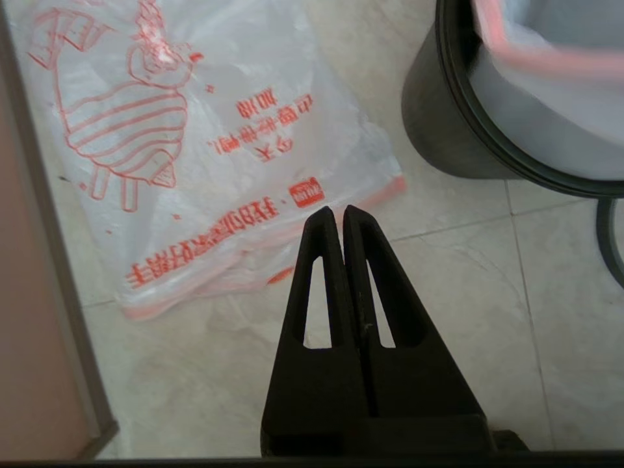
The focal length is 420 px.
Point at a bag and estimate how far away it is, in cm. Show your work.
Pixel: (219, 138)
Edge pixels: (71, 180), (328, 67)
Span in pixels = √((328 - 71)² + (180 - 67)²) = 281 px
Physical span ≈ 32.8 cm
Depth = focal length × physical span / span in pixels = 420 × 32.8 / 281 = 49.0 cm
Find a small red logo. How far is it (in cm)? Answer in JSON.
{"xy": [305, 192], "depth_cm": 50.3}
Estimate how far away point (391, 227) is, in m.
0.565
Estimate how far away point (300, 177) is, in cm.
50.4
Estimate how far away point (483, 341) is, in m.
0.577
